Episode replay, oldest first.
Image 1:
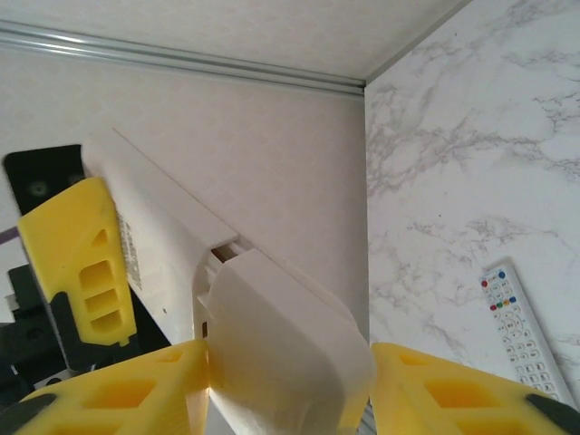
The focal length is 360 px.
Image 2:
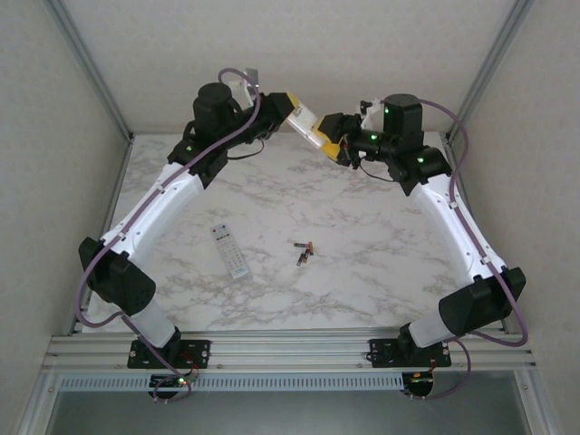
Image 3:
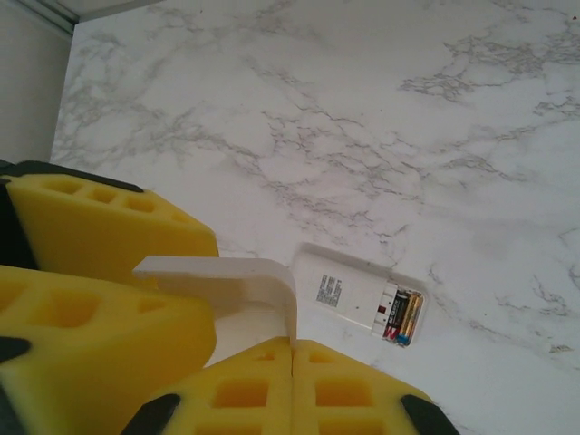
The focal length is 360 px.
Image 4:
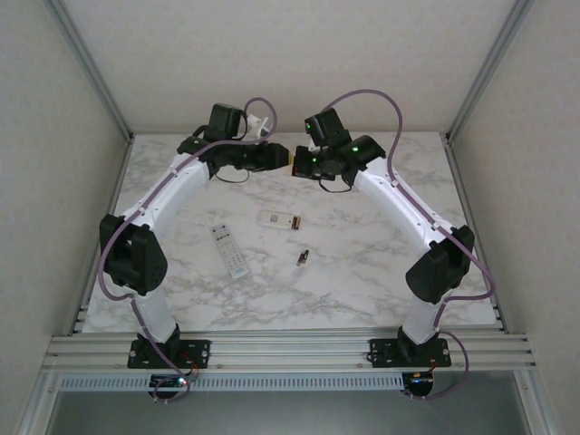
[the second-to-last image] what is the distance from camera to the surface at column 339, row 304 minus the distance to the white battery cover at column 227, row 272 0.240m
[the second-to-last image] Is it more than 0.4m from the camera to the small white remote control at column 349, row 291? No
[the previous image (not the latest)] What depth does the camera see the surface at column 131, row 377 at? 0.064m
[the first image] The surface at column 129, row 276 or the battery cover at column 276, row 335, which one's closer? The battery cover at column 276, row 335
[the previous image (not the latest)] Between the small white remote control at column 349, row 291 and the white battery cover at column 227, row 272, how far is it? 0.253m
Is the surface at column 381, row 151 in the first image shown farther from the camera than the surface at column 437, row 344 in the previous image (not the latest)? Yes
